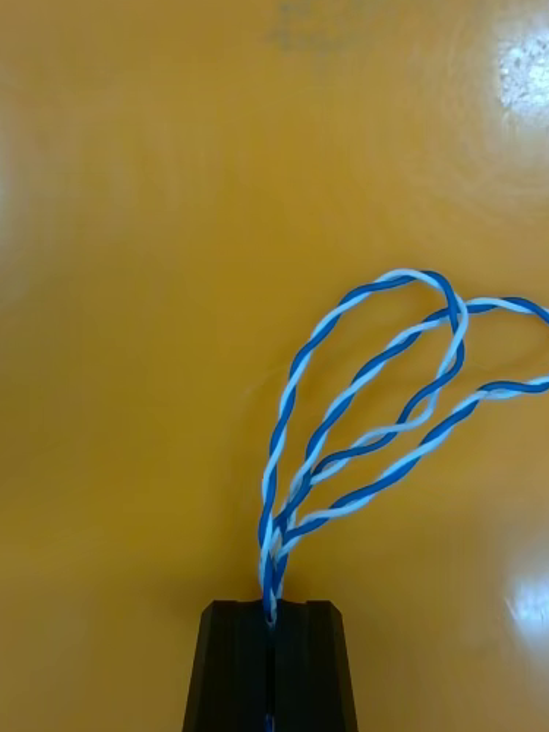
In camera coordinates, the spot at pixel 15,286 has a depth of 10 cm.
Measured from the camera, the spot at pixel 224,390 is 10 cm away.
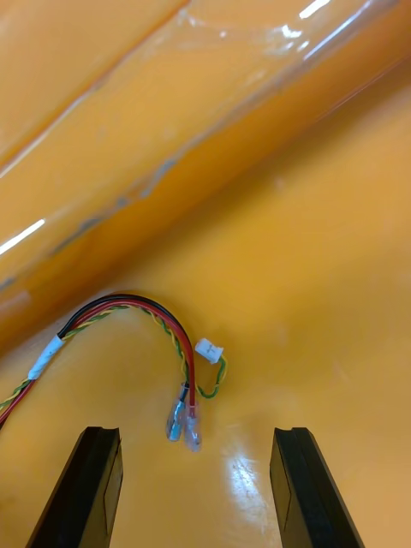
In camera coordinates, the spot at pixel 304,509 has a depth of 7 cm.
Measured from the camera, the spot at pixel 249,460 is 13 cm away.
